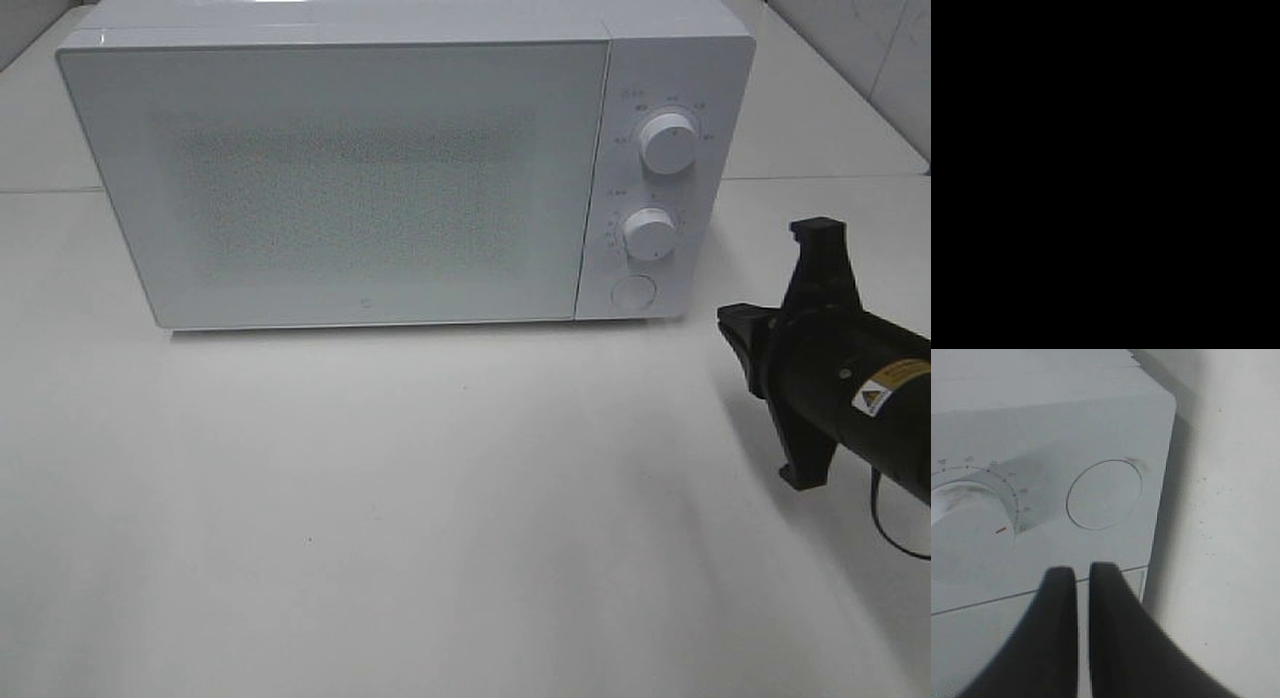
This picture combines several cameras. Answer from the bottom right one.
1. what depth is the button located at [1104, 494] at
0.22 m.
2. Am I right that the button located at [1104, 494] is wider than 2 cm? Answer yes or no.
Yes.
